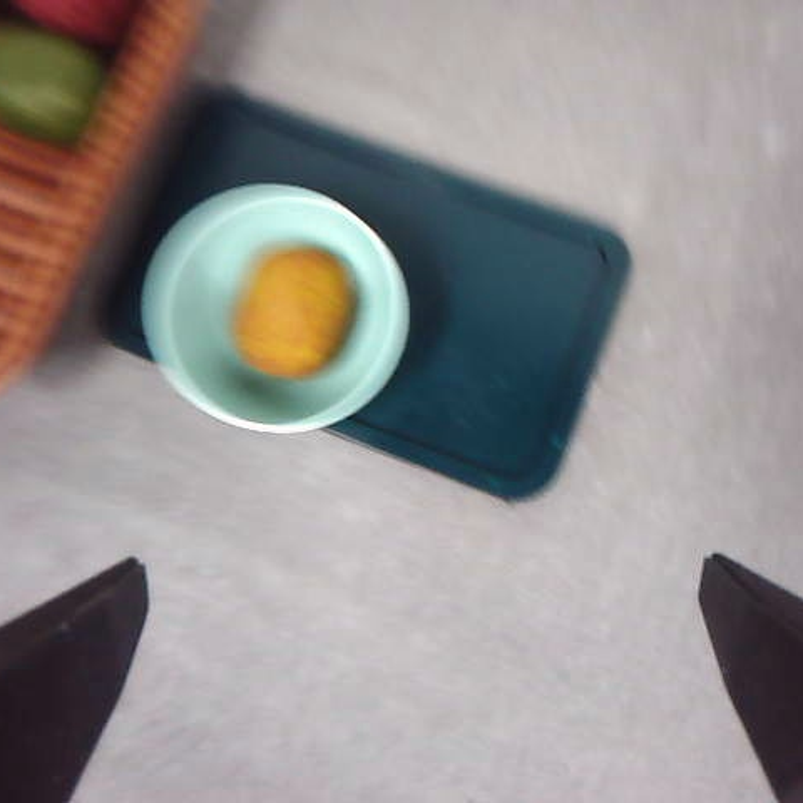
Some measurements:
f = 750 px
1. camera frame (x right, y down, z forward): where is the golden oval fruit relative to the fingertip point, in inches?
(-7.7, -7.4, 10.2)
